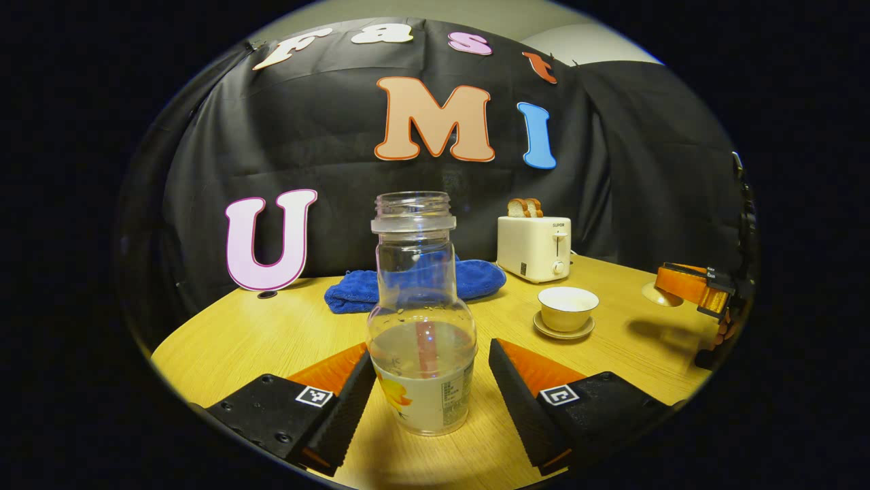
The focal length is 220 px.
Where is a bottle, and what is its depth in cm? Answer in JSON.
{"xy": [421, 342], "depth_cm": 9.2}
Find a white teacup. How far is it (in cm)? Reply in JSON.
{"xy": [569, 303], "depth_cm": 27.1}
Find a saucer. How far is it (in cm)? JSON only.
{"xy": [584, 331], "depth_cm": 22.0}
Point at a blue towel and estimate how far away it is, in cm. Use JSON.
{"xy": [351, 297], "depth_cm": 35.6}
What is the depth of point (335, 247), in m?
0.538
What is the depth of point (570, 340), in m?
0.226
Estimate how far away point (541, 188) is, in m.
0.640
